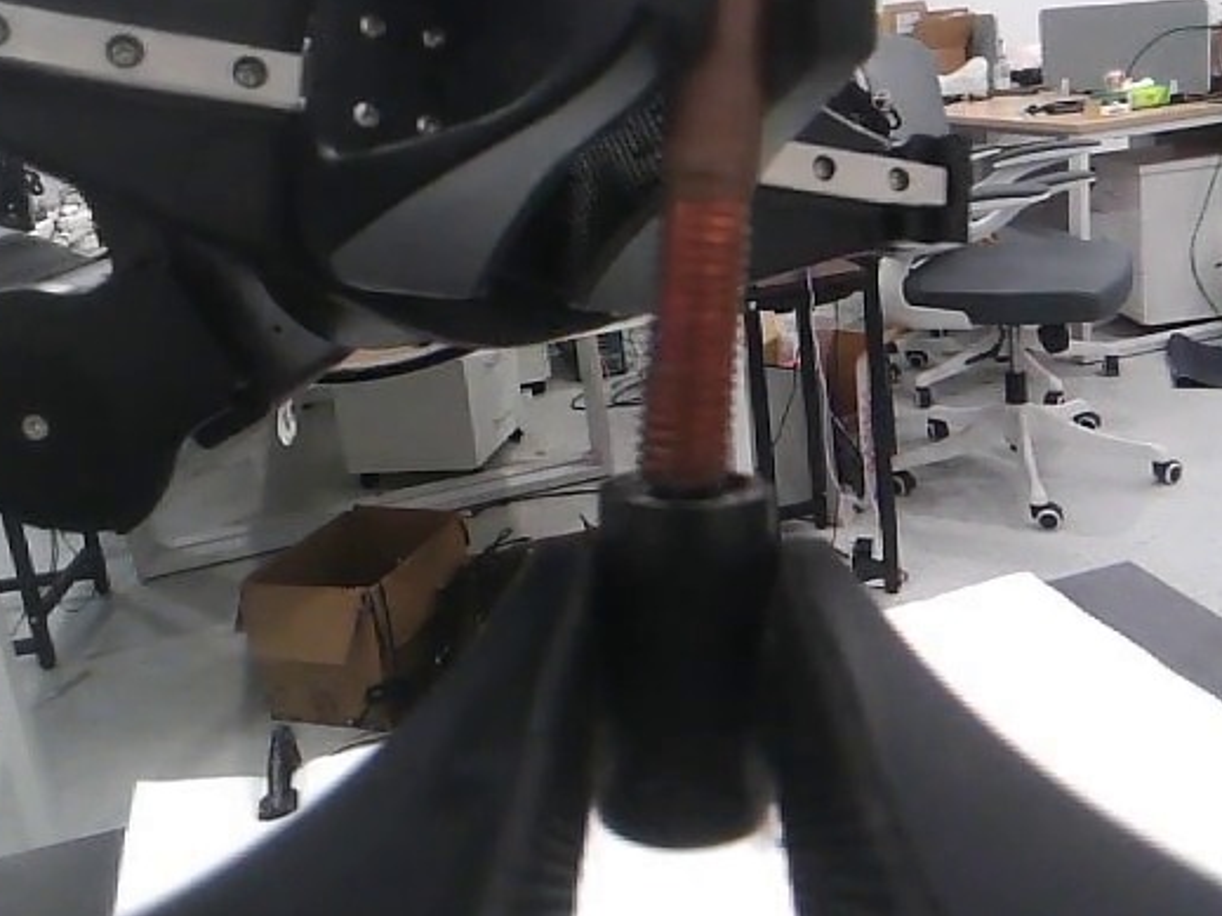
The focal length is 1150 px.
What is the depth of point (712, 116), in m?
0.111
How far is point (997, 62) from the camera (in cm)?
436.0
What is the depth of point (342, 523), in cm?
226.0
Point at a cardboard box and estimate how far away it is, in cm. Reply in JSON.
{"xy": [337, 608], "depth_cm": 196.6}
